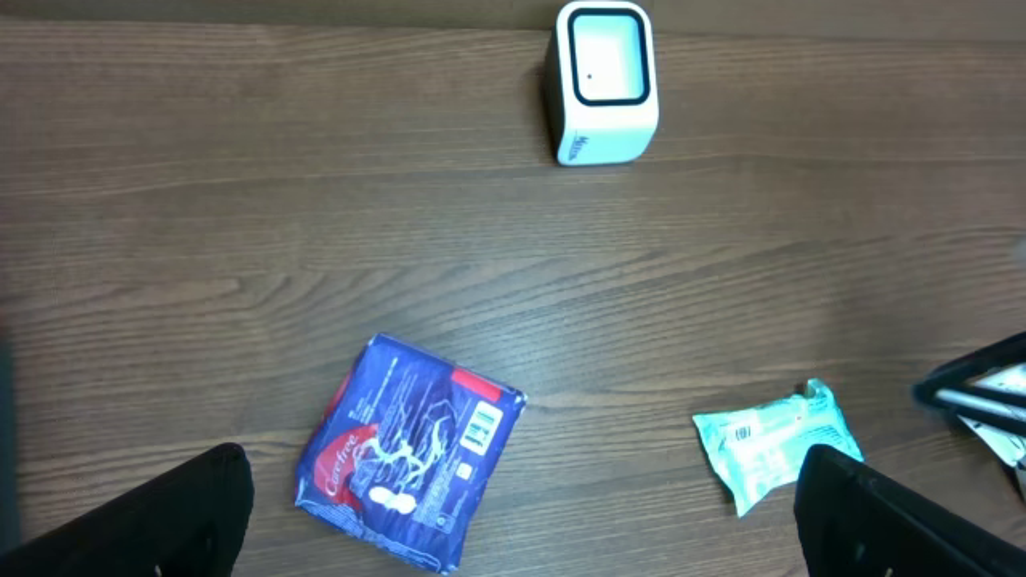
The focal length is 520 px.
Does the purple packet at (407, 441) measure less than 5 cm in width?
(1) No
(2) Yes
1
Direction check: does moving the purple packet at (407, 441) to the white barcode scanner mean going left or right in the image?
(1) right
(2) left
1
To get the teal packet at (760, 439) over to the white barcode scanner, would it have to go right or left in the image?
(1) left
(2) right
1
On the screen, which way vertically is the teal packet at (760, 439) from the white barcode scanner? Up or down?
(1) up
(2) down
2
